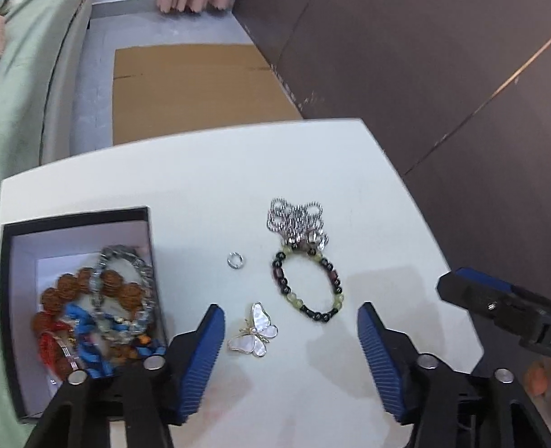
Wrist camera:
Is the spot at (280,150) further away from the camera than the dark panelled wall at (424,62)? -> no
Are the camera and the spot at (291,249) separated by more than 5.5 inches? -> yes
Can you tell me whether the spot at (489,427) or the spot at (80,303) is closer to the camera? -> the spot at (489,427)
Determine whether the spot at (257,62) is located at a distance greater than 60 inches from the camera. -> no
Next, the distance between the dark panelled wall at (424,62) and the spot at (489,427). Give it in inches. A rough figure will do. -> 30 inches
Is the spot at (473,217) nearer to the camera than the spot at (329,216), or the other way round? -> the spot at (329,216)
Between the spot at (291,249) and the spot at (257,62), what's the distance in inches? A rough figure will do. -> 47 inches
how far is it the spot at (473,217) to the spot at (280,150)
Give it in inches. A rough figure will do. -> 21 inches
